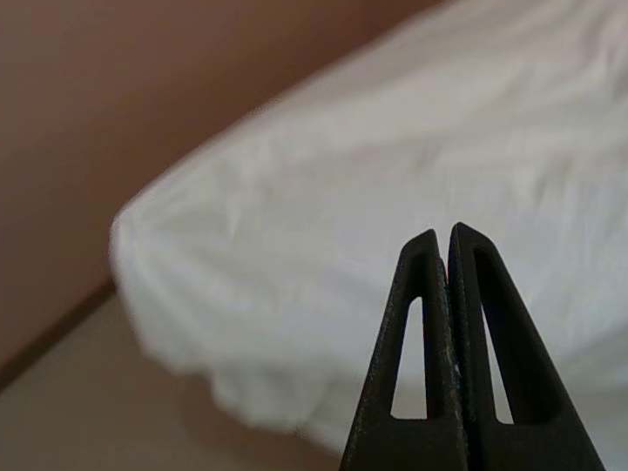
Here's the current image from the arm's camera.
distance camera the spot at pixel (x=233, y=454)
A. 101.0 cm B. 50.7 cm
A. 101.0 cm
From the camera, how far is the spot at pixel (x=382, y=5)?
A. 476.2 cm B. 256.5 cm
B. 256.5 cm
From the camera, how far is the spot at pixel (x=261, y=169)?
A. 112.4 cm B. 12.4 cm C. 25.9 cm D. 53.9 cm
D. 53.9 cm
Estimate the distance from the camera to the spot at pixel (x=149, y=386).
A. 255.6 cm B. 119.3 cm
B. 119.3 cm
How far back from the lens is the spot at pixel (x=78, y=319)?
A. 231.1 cm B. 375.8 cm C. 611.2 cm D. 142.1 cm
D. 142.1 cm
Please tell me the depth of the spot at pixel (x=130, y=453) as seen from the camera.
A. 260.0 cm B. 107.4 cm C. 167.1 cm
B. 107.4 cm
how far apart the spot at pixel (x=382, y=5) and the spot at pixel (x=261, y=169)
A. 113.2 cm B. 56.4 cm C. 227.2 cm
C. 227.2 cm
Report the depth value at the spot at pixel (x=154, y=409).
A. 24.2 cm B. 52.6 cm C. 114.3 cm
C. 114.3 cm
